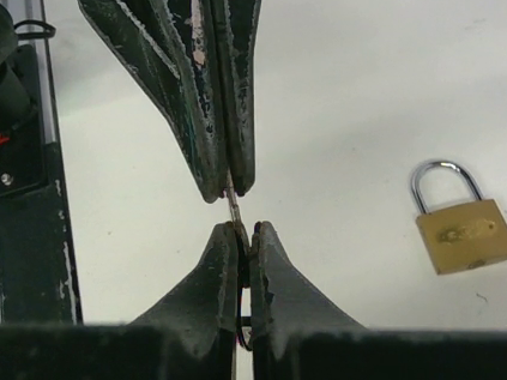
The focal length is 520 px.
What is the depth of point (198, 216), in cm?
46.2
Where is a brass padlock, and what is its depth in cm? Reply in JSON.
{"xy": [464, 230], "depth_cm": 41.4}
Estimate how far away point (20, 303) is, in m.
0.43
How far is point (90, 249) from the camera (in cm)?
45.5
